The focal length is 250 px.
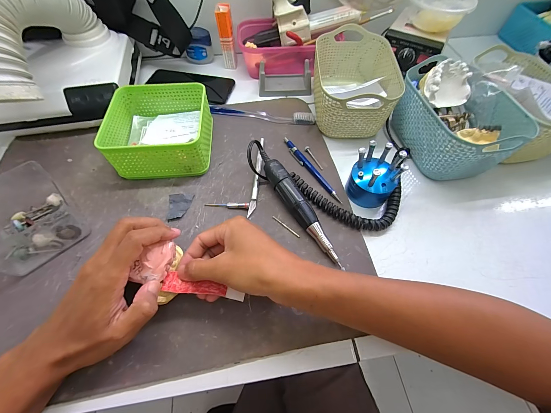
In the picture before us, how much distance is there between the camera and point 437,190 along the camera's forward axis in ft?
1.16

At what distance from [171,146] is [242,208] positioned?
0.12 m

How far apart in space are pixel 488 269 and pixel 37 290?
51.5 centimetres

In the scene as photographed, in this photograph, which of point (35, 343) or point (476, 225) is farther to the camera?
point (476, 225)

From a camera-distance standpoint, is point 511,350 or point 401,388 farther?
point 401,388

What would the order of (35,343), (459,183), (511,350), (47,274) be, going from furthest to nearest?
1. (459,183)
2. (47,274)
3. (35,343)
4. (511,350)

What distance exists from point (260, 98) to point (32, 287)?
1.367ft

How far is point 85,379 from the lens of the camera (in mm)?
232

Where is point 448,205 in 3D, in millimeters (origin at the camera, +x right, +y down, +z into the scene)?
(240, -2, 344)

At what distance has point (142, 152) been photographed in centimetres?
31.3

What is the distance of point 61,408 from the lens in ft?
0.73

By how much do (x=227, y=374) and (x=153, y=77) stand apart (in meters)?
0.51

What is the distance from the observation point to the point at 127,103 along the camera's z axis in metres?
0.38

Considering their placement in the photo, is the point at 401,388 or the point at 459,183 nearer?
the point at 459,183

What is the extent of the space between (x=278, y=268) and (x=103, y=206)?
265mm

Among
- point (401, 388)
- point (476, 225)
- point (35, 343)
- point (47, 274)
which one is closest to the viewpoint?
point (35, 343)

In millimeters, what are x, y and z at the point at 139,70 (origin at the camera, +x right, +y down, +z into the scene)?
(-262, -261, 477)

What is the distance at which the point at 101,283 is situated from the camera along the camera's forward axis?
21.1cm

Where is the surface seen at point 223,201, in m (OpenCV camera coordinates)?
(-0.071, -0.007, 0.337)

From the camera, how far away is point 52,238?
0.946 ft

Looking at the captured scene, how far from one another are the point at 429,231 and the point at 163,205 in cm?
34.9

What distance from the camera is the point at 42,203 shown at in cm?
32.4

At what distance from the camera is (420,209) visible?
0.34 m
